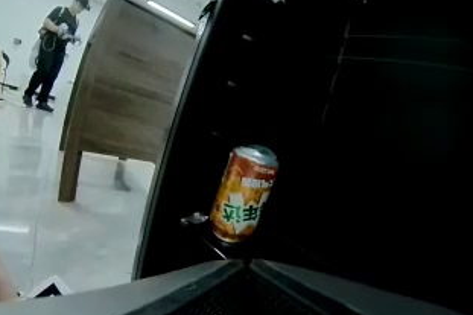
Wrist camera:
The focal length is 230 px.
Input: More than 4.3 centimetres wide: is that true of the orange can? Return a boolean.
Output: True
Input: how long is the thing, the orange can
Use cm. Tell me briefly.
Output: The estimated length of the orange can is 12.6 centimetres.
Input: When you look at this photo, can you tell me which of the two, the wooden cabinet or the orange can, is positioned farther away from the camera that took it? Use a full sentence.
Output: Between the orange can and the wooden cabinet, the one that lies farther from the camera is the wooden cabinet.
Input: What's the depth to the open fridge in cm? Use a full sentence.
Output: Looking through the camera, the open fridge is about 29.5 centimetres away.
